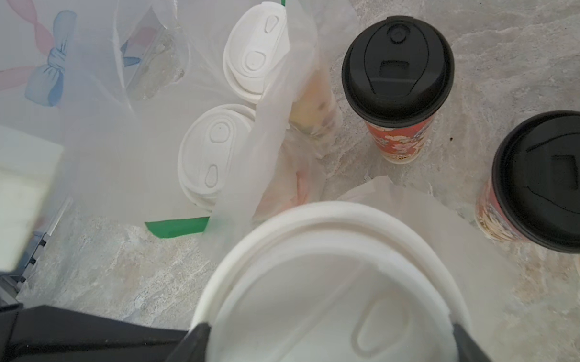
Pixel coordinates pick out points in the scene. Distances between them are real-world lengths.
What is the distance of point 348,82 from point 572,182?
17.4 cm

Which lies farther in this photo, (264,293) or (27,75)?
(27,75)

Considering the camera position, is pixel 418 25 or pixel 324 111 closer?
pixel 418 25

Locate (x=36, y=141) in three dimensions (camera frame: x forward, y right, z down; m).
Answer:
(0.099, -0.069, -0.011)

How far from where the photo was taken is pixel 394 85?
236 mm

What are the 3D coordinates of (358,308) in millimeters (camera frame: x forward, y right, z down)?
(90, 19, 33)

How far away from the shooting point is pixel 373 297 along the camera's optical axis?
89 mm

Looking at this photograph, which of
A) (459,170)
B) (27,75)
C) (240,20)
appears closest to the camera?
(240,20)

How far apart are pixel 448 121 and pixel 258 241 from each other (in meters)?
0.370

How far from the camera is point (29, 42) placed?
0.511m

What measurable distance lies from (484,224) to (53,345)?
14.44 inches

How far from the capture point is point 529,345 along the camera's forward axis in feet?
1.022

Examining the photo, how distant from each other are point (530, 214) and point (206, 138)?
25.0 cm

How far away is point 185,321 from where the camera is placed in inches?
18.04

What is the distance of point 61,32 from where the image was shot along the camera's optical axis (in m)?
0.536

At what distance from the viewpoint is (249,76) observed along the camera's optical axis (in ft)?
0.940

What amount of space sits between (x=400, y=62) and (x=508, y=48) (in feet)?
0.841

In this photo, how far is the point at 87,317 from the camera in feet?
0.481

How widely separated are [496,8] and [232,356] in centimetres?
50.2

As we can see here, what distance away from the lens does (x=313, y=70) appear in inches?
11.18

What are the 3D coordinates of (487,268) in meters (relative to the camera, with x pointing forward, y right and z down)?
(0.340, 0.223, 0.092)

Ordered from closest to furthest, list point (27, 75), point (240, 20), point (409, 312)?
point (409, 312), point (240, 20), point (27, 75)

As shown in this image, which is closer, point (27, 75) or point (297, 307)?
point (297, 307)
